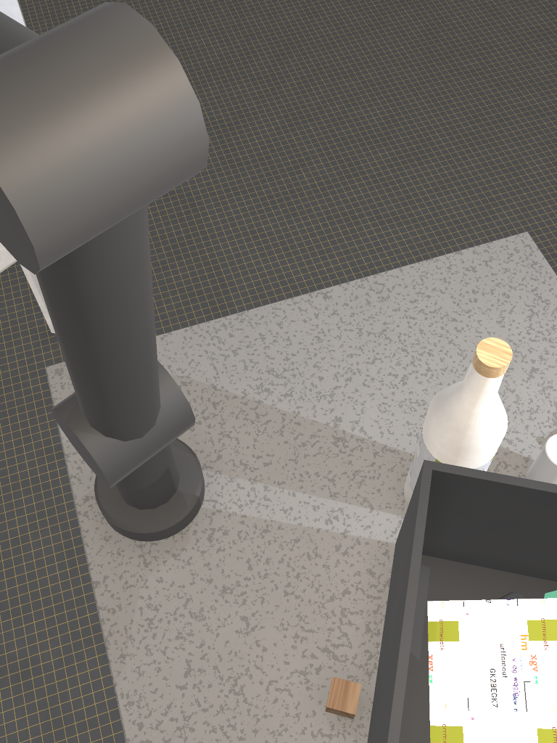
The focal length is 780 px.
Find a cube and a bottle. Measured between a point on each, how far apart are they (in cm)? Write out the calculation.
Cube: pixel (343, 697), depth ≈ 76.9 cm
Bottle: pixel (465, 416), depth ≈ 71.1 cm
Difference across the image ≈ 29.8 cm
Depth difference = 76.9 − 71.1 = 5.8 cm
Distance = √(difference across the image² + depth difference²) = √(29.8² + 5.8²) = 30.4 cm
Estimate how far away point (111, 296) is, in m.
0.469
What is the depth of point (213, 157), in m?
2.425
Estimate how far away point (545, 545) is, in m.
0.775
